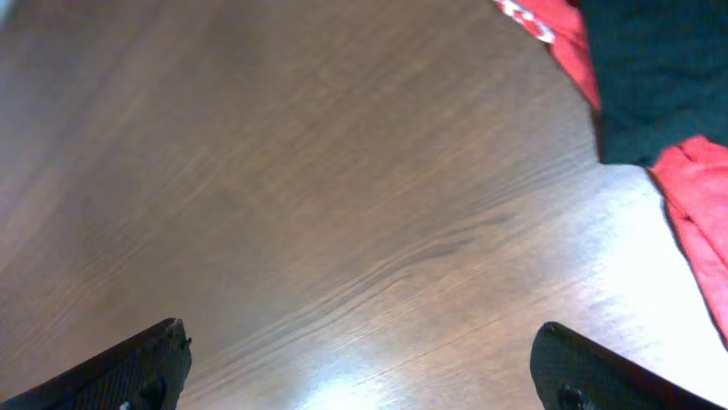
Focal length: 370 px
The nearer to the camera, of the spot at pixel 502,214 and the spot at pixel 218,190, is the spot at pixel 502,214.
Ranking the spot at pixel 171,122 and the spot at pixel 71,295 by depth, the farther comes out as the spot at pixel 71,295.
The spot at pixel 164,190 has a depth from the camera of 36.5 cm.
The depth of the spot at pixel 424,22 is 26.8 cm.
